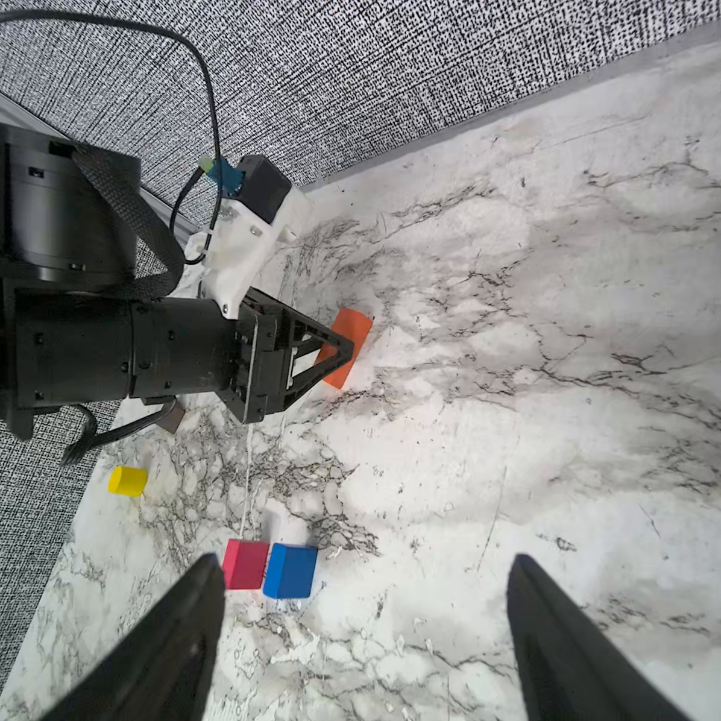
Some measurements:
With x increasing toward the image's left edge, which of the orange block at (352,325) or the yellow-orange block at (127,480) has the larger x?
The yellow-orange block.
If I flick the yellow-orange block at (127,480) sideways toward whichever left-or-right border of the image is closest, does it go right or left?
Left.
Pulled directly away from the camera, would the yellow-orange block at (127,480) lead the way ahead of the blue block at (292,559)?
Yes.
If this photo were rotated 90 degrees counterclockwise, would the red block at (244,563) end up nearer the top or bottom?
Bottom.
